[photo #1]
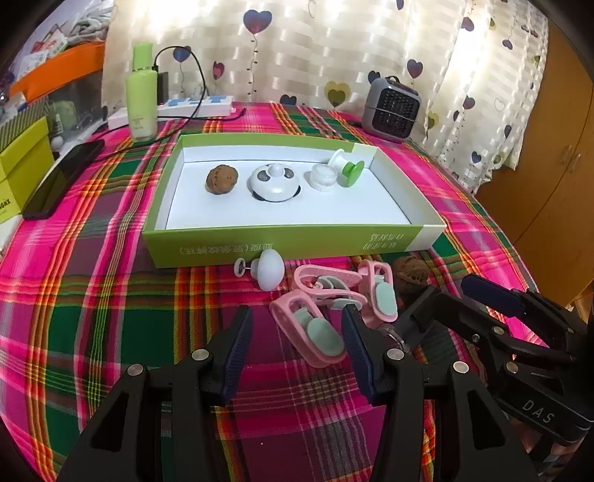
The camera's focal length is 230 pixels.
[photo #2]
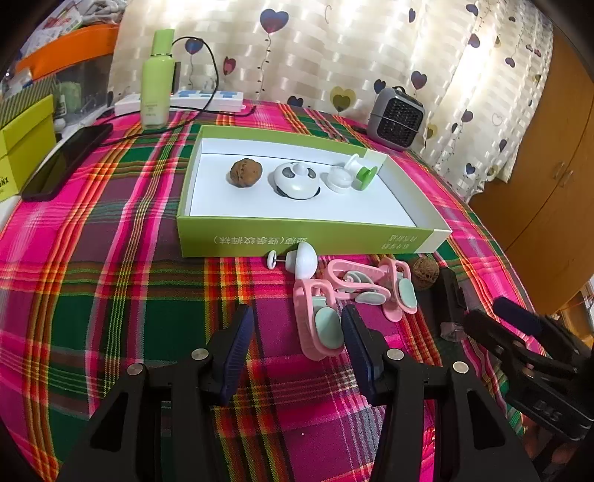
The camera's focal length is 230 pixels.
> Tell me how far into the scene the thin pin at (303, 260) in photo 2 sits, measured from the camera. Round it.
13 cm
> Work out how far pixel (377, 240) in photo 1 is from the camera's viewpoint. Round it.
17 cm
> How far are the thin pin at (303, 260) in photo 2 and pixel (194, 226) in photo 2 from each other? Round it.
7 cm
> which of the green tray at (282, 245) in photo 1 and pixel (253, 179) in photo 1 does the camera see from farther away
pixel (253, 179) in photo 1
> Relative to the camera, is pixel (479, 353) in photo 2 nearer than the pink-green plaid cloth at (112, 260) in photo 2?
no
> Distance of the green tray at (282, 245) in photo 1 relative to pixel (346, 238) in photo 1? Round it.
5 cm
